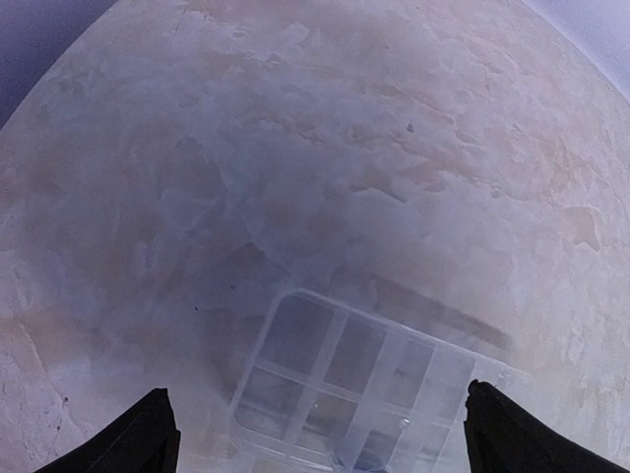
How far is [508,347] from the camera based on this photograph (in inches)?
6.08

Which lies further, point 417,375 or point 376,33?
point 376,33

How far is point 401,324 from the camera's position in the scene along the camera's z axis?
0.485 feet

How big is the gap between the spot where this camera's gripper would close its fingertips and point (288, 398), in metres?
0.04

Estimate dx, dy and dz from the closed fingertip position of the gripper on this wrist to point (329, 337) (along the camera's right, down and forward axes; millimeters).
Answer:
(4, -9, 47)

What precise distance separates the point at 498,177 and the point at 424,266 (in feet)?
0.24

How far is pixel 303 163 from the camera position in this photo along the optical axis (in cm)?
15.6

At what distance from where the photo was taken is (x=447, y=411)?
143mm

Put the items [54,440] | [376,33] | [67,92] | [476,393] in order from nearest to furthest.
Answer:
1. [476,393]
2. [54,440]
3. [67,92]
4. [376,33]

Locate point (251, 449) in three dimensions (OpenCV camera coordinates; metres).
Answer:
(-0.027, 0.089, 0.126)

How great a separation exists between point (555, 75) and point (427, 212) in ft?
0.61

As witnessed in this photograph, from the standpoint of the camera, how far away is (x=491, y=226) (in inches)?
6.56

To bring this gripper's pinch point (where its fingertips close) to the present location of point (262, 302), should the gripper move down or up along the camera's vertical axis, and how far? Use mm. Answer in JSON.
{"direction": "up", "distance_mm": 24}

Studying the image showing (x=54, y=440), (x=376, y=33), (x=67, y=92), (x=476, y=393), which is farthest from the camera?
(x=376, y=33)

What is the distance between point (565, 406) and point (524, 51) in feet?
0.82

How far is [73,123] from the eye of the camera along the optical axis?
0.14 metres

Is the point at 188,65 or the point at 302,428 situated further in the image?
the point at 188,65

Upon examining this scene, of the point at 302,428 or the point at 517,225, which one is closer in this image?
the point at 302,428

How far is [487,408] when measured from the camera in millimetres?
79

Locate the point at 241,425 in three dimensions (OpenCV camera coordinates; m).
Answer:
(-0.031, 0.078, 0.128)

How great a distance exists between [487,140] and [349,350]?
0.453 feet

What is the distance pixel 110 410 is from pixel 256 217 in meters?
0.11

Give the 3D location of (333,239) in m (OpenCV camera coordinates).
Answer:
(0.007, 0.001, 0.151)

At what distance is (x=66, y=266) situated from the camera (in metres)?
0.13

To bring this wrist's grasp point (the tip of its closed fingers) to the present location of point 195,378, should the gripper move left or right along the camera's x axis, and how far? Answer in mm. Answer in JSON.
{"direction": "left", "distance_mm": 51}

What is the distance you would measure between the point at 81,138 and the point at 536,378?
270mm

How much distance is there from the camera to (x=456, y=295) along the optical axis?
15.5 centimetres
